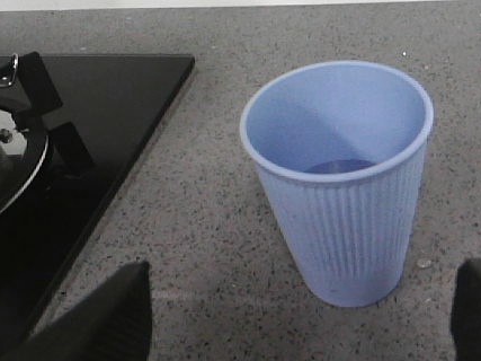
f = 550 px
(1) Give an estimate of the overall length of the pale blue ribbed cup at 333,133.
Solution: Looks like 11.4 centimetres.
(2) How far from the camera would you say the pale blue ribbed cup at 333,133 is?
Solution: About 28.3 centimetres from the camera.
